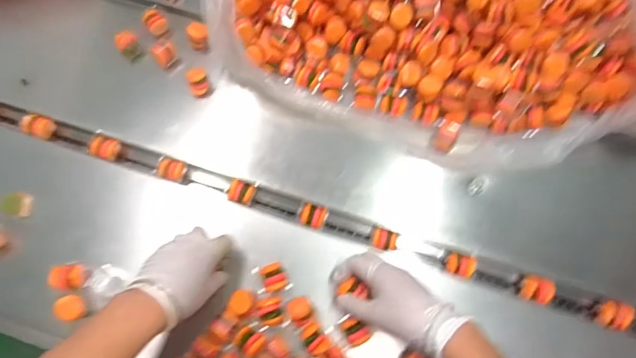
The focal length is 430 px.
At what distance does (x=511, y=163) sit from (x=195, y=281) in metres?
0.454

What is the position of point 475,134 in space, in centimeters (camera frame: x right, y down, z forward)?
(22.6, -6.3, 62.1)

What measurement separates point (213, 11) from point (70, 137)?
0.934 ft

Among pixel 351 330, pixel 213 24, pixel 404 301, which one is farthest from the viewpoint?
pixel 213 24

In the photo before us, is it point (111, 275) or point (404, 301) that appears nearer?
point (404, 301)

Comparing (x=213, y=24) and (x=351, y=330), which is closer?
(x=351, y=330)

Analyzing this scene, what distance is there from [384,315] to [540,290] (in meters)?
0.224

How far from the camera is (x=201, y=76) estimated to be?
2.002ft

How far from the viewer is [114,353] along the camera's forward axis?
0.394 metres

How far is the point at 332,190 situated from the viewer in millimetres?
600

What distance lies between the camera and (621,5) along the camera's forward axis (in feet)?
1.899

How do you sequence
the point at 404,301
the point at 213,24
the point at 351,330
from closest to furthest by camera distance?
the point at 404,301, the point at 351,330, the point at 213,24

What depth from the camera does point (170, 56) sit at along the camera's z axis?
25.05 inches

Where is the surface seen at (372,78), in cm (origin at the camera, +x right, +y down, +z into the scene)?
(7.9, -14.6, 62.8)

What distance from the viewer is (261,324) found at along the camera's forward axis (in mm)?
512

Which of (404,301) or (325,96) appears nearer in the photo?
(404,301)

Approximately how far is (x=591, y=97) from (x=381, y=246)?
358 mm

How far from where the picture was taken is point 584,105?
0.624 m

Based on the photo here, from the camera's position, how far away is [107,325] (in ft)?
1.307

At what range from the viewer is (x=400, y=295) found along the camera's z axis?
46.2 centimetres

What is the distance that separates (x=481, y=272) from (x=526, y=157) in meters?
0.175

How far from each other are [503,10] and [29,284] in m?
0.741

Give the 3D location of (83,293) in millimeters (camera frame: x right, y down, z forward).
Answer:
(-280, 136, 517)
